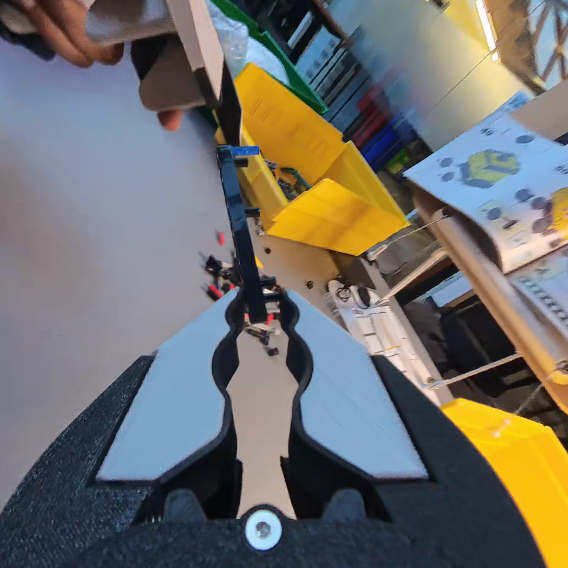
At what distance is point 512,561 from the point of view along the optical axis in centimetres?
4.8

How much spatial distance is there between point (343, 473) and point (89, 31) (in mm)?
216

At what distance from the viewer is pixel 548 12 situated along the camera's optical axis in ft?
12.311

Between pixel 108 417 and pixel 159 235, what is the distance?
0.775 ft

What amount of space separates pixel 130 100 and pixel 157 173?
0.394 ft

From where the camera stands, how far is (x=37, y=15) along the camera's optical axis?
0.646ft

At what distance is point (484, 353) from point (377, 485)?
7.567 ft

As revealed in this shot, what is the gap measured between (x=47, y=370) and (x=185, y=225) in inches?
7.53

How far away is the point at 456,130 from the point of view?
411.0 cm

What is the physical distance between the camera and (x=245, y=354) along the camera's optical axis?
0.873ft

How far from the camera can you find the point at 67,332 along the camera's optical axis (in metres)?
0.177

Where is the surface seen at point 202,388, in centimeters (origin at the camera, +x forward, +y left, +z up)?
(7.9, 2.1, -2.8)

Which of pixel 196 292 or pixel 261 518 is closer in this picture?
pixel 261 518

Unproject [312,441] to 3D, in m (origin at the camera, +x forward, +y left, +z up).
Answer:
(0.067, -0.006, -0.035)

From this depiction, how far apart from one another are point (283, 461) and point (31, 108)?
34.5cm

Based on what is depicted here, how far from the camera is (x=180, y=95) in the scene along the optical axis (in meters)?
0.208

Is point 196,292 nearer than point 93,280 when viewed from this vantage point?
No

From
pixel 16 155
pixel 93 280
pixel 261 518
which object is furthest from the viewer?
pixel 16 155

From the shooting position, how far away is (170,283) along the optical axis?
0.841 feet

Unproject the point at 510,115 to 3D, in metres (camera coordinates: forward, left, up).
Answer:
(0.414, -0.260, 0.189)

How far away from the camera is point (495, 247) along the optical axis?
35.2 centimetres

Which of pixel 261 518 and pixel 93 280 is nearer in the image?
pixel 261 518

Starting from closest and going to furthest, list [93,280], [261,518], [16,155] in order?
[261,518] < [93,280] < [16,155]
